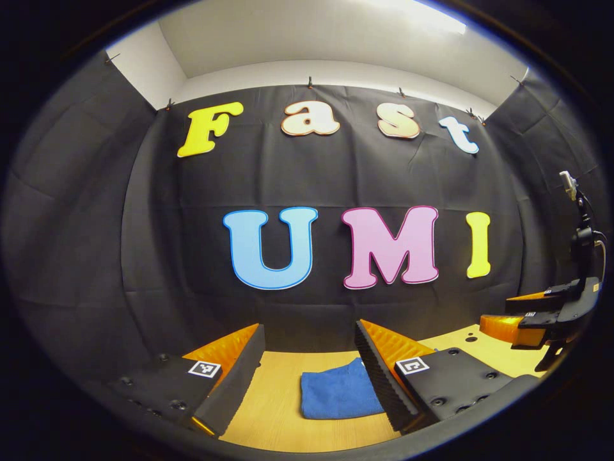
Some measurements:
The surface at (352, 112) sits 73cm from the camera.
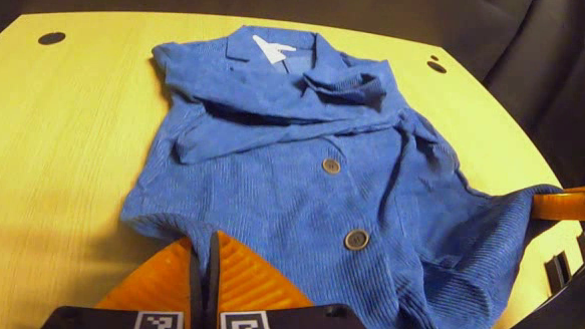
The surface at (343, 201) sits 33cm from the camera.
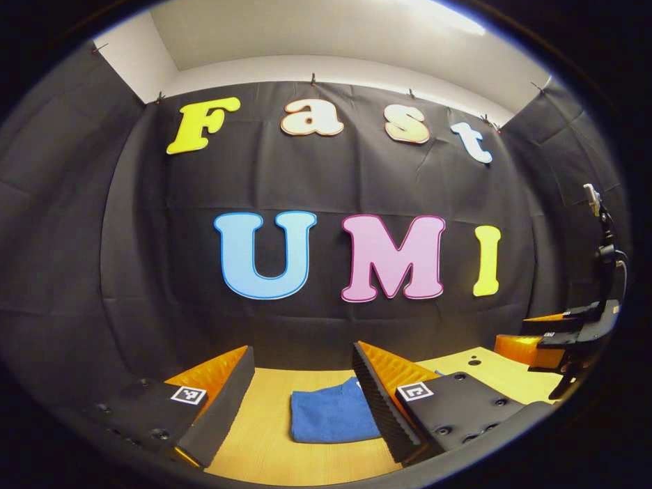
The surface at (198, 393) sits 6cm from the camera.
